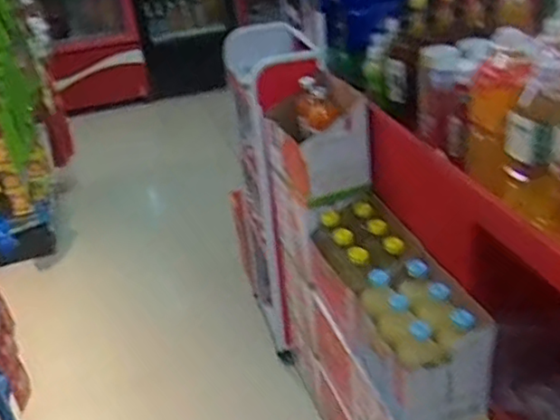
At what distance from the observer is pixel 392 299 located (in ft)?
4.283

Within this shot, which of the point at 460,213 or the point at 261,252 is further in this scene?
the point at 261,252

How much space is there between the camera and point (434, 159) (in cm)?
126.3

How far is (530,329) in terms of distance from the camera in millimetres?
1302

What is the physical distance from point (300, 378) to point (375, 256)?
939 millimetres

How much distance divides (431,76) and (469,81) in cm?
14.5

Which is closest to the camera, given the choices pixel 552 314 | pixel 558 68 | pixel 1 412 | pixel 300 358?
pixel 558 68

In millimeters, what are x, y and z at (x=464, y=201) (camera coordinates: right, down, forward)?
(353, -16, 1217)

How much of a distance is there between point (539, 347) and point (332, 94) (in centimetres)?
81.0

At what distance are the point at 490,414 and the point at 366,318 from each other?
0.312 meters

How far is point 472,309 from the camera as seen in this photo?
126.7 cm

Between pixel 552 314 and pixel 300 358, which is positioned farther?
pixel 300 358

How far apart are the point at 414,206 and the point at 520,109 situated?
37.8 cm

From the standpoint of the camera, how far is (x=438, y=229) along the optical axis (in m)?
1.339

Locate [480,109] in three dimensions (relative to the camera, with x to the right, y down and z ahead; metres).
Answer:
(0.362, -0.182, 1.146)

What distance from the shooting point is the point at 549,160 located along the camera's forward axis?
98.7 cm

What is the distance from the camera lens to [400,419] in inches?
52.82

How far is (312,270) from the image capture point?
67.72 inches

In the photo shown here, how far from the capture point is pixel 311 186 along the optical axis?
1613 mm

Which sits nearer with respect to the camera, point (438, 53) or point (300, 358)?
point (438, 53)

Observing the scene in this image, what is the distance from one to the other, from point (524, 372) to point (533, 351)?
0.323 feet

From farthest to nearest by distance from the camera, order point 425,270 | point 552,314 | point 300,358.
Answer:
point 300,358, point 425,270, point 552,314

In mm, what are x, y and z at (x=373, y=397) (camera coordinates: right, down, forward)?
(210, 423, 1436)
